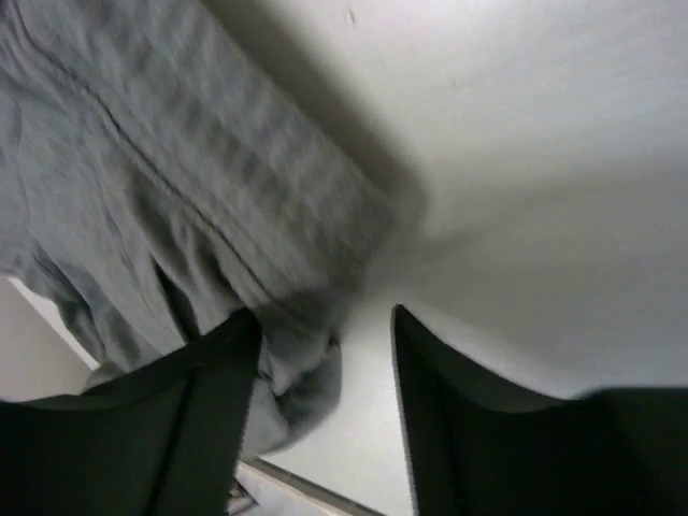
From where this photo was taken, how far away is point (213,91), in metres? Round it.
approx. 0.11 metres

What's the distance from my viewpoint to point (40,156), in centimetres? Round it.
approx. 19 centimetres

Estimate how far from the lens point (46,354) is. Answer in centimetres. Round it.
approx. 75 centimetres

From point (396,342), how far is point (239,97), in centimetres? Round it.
approx. 8 centimetres

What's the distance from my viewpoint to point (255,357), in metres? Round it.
approx. 0.13 metres

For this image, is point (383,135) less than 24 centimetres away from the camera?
yes

